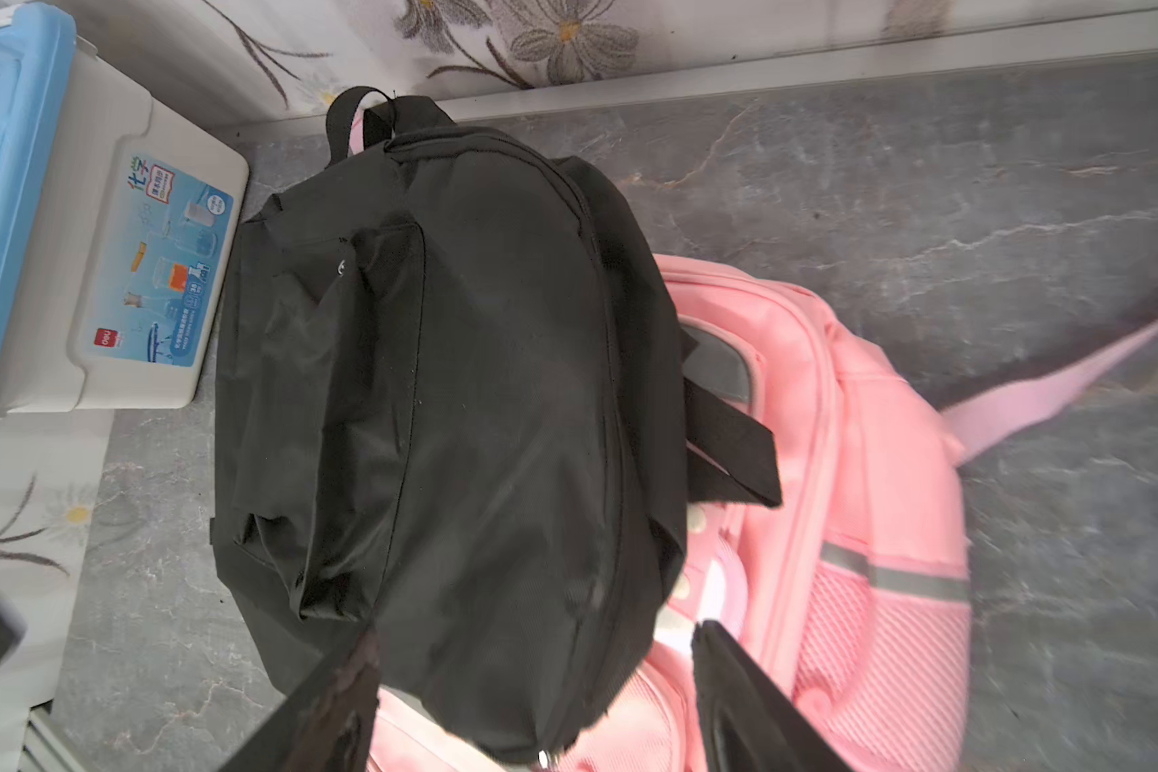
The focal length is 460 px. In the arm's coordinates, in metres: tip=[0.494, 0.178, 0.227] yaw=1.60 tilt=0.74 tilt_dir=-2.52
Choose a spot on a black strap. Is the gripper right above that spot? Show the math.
Black strap: pixel (729, 443)
Where the gripper would land: (626, 569)
Offset right in the image ≈ 0.032 m
Offset up in the image ≈ 0.043 m
Image right, in the arm's axes = (cos(yaw), sin(yaw)) = (cos(1.60), sin(1.60)) = (-0.029, 1.000)
Image up, in the arm's axes = (-sin(yaw), cos(yaw)) = (-1.000, -0.029)
Move = offset right · image right + offset up · image up = 0.032 · (-0.029, 1.000) + 0.043 · (-1.000, -0.029) = (-0.044, 0.031) m
Goal = tip + move = (0.494, 0.178) + (-0.044, 0.031) = (0.450, 0.209) m
Distance to move = √((-0.044)² + 0.031²) = 0.054 m
Lined up (within 0.02 m)? 0.054 ≥ 0.02, so no
